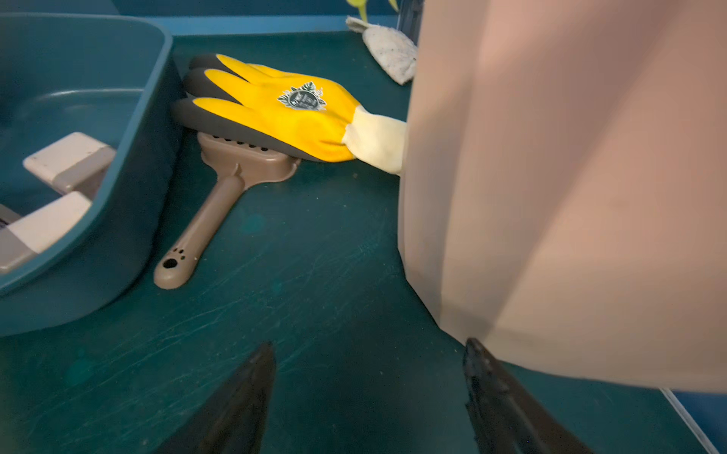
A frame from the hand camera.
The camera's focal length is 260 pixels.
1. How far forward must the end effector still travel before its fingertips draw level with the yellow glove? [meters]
0.173
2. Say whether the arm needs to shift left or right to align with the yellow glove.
left
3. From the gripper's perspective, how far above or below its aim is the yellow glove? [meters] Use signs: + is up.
0.062
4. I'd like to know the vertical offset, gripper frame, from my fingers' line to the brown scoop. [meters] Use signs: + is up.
0.025
